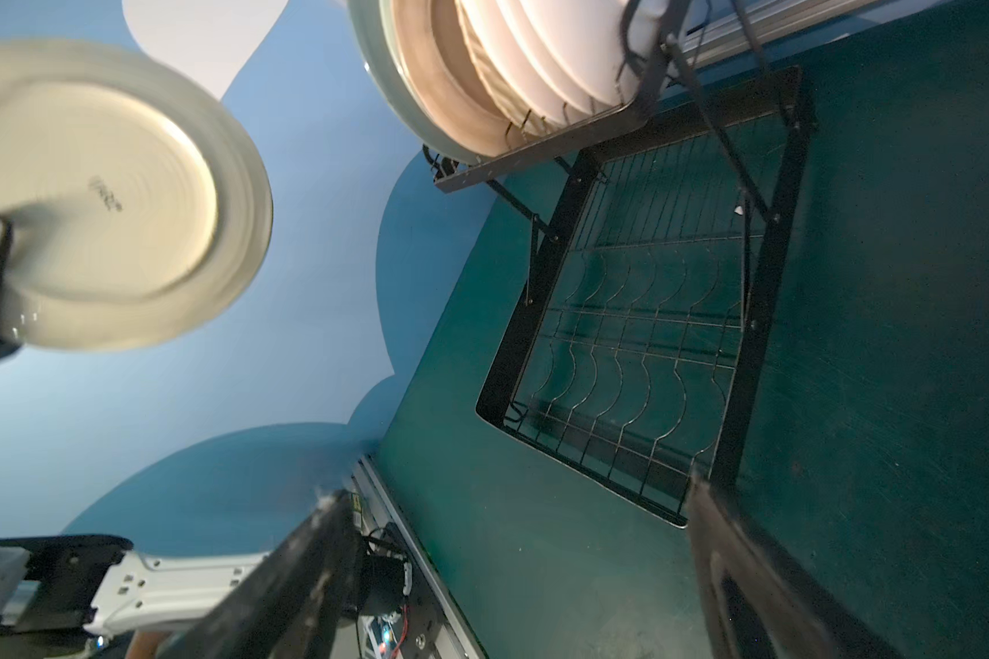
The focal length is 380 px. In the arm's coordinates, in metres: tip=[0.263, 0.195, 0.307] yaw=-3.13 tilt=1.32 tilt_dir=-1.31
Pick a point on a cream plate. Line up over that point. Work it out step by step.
Cream plate: pixel (118, 165)
Spot straight below the gripper: (825, 604)
Error right in the image ≈ -0.206 m
Error up in the image ≈ 0.204 m
Image right, in the arm's axes = (cos(yaw), sin(yaw)) = (cos(-3.13), sin(-3.13)) = (-1.000, -0.012)
Image up, in the arm's axes = (-sin(yaw), cos(yaw)) = (0.012, -1.000)
Move = error right × image right + error up × image up = -0.206 × (-1.000, -0.012) + 0.204 × (0.012, -1.000) = (0.208, -0.202) m
Goal = tip + move = (0.263, 0.195) + (0.208, -0.202) = (0.471, -0.007) m
Length of the move = √(0.208² + (-0.202)²) = 0.290 m
Lined up already (within 0.02 m)? 0.290 ≥ 0.02, so no
